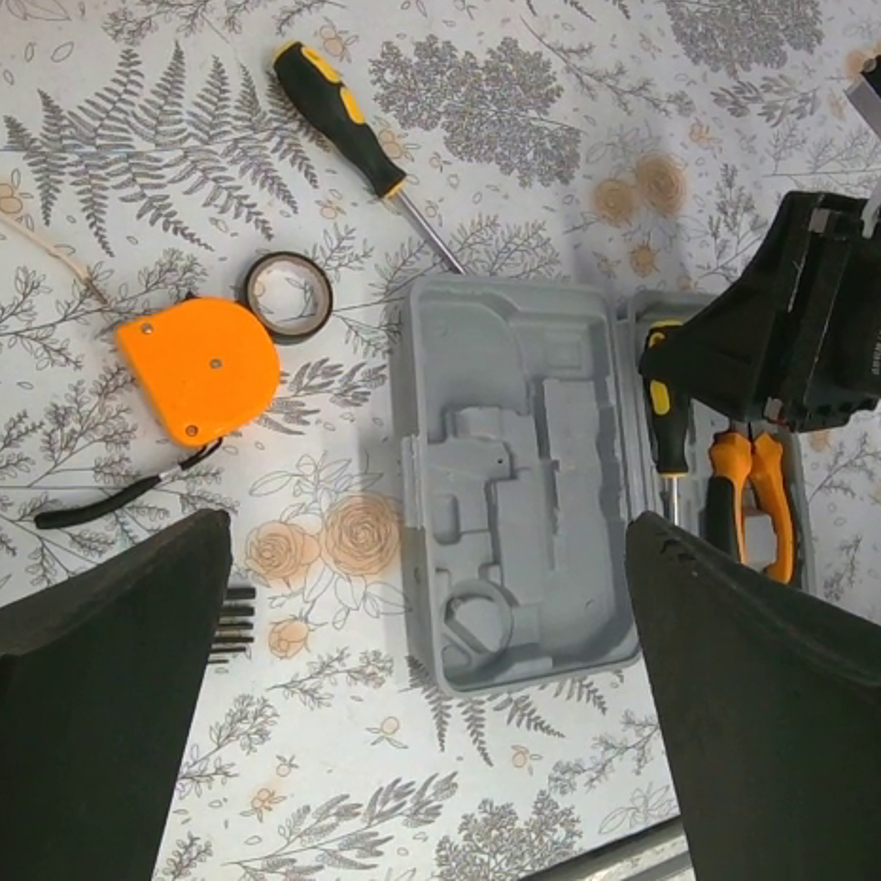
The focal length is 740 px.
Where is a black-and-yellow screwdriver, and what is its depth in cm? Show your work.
Pixel: (314, 87)
Edge pixels: (283, 47), (463, 273)
Apparent span = sqrt((463 - 283)**2 + (273 - 47)**2) = 289 px
Actual span ~ 13.7 cm
Depth = focal length * actual span / apparent span = 740 * 13.7 / 289 = 35.1 cm
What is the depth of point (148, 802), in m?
0.110
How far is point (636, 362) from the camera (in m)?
0.402
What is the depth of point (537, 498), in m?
0.382
